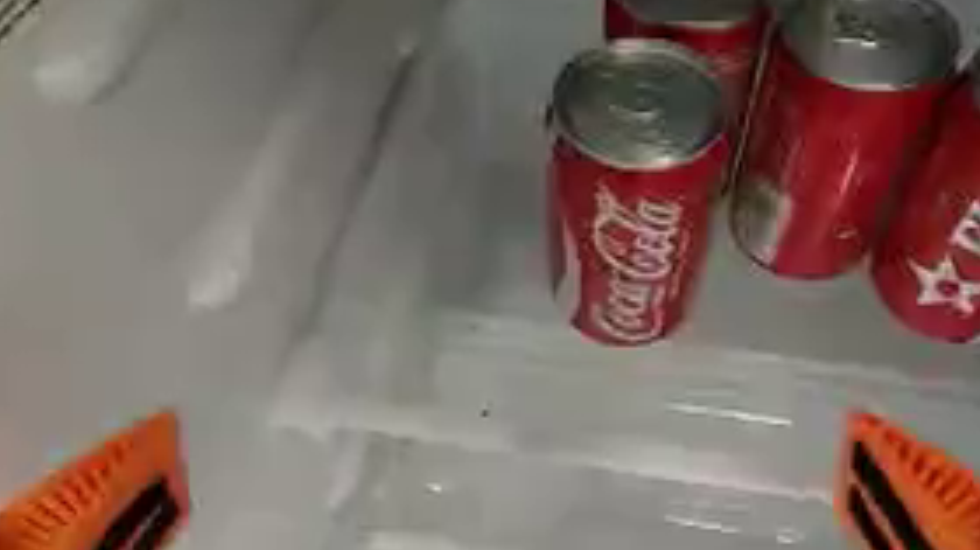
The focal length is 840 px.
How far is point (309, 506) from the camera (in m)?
0.36
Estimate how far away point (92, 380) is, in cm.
20.4
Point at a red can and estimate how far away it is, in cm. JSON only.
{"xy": [862, 57], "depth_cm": 25.8}
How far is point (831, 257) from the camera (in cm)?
31.2
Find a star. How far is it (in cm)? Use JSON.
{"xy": [939, 285], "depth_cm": 28.6}
